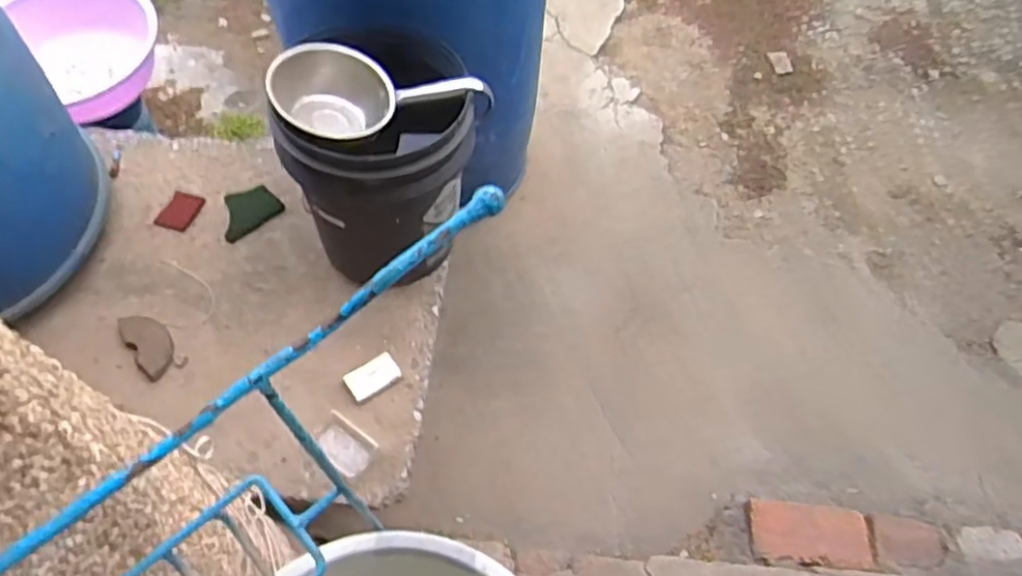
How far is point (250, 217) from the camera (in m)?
1.325
